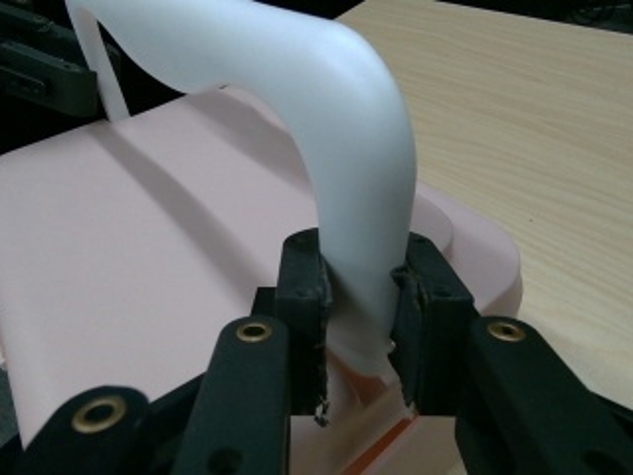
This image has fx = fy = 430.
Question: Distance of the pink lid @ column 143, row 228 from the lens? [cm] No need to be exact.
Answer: 16 centimetres

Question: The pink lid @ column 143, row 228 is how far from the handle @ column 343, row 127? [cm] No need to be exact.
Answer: 12 centimetres

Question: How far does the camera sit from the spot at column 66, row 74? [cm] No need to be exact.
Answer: 20 centimetres

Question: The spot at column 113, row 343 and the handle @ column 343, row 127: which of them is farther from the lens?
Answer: The spot at column 113, row 343

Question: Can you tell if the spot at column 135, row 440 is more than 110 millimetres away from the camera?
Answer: No

